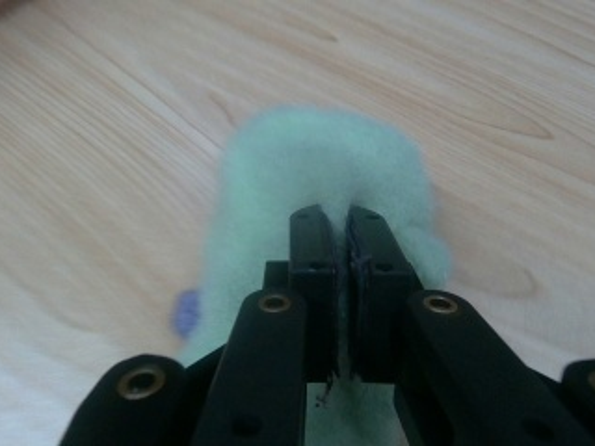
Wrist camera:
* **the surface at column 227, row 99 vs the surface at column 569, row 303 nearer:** the surface at column 569, row 303
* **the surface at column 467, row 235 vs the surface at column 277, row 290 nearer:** the surface at column 277, row 290
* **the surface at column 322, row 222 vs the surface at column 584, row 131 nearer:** the surface at column 322, row 222
